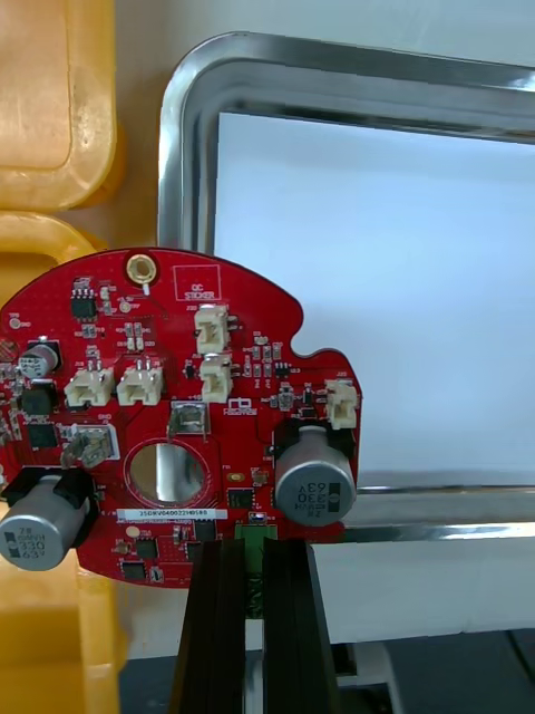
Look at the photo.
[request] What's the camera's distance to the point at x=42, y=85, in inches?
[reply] Roughly 6.0 inches.
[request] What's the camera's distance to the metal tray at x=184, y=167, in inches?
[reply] Roughly 7.9 inches.
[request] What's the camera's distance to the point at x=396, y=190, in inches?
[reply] Roughly 9.4 inches.
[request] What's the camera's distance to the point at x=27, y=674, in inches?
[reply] Roughly 10.8 inches.
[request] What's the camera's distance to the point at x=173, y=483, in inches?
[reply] Roughly 9.4 inches.
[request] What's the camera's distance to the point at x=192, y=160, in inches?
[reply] Roughly 8.3 inches.
